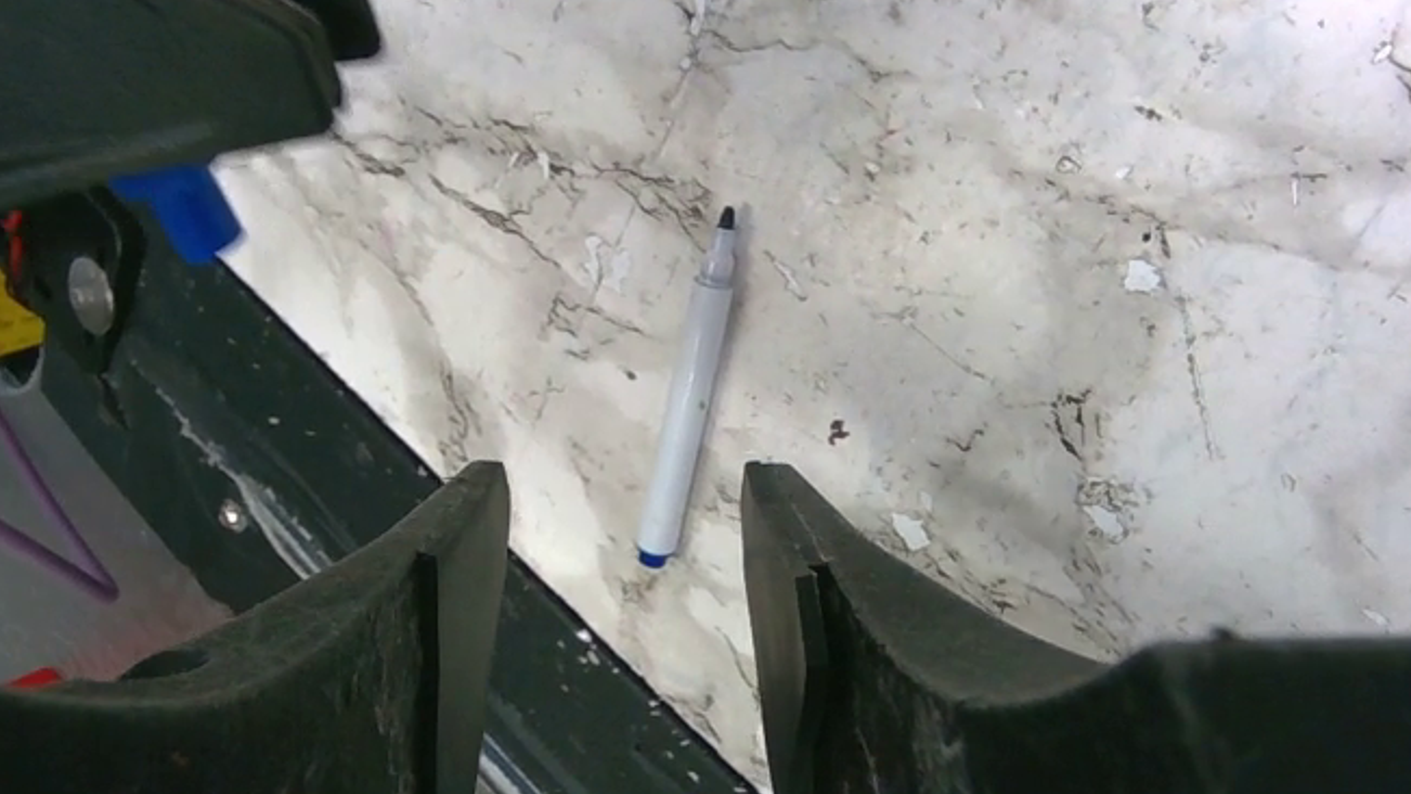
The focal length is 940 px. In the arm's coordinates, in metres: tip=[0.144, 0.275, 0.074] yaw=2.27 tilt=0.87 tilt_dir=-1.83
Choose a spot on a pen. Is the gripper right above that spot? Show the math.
Pen: at (705, 326)
Where the gripper would land: (804, 399)
Error right in the image ≈ -0.021 m
Error up in the image ≈ 0.015 m
Image right, in the arm's axes = (cos(yaw), sin(yaw)) = (cos(2.27), sin(2.27)) = (-0.644, 0.765)
Image up, in the arm's axes = (-sin(yaw), cos(yaw)) = (-0.765, -0.644)
Move = error right × image right + error up × image up = -0.021 × (-0.644, 0.765) + 0.015 × (-0.765, -0.644) = (0.002, -0.026) m
Goal = tip + move = (0.144, 0.275) + (0.002, -0.026) = (0.146, 0.249) m
Length of the move = √(0.002² + (-0.026)²) = 0.026 m
Lined up (within 0.02 m)? 0.026 ≥ 0.02, so no
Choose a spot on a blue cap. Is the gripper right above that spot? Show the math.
Blue cap: at (180, 194)
Where the gripper would land: (804, 399)
Error right in the image ≈ -0.037 m
Error up in the image ≈ 0.045 m
Image right, in the arm's axes = (cos(yaw), sin(yaw)) = (cos(2.27), sin(2.27)) = (-0.644, 0.765)
Image up, in the arm's axes = (-sin(yaw), cos(yaw)) = (-0.765, -0.644)
Move = error right × image right + error up × image up = -0.037 × (-0.644, 0.765) + 0.045 × (-0.765, -0.644) = (-0.011, -0.057) m
Goal = tip + move = (0.144, 0.275) + (-0.011, -0.057) = (0.133, 0.218) m
Length of the move = √((-0.011)² + (-0.057)²) = 0.058 m
Lined up (within 0.02 m)? 0.058 ≥ 0.02, so no
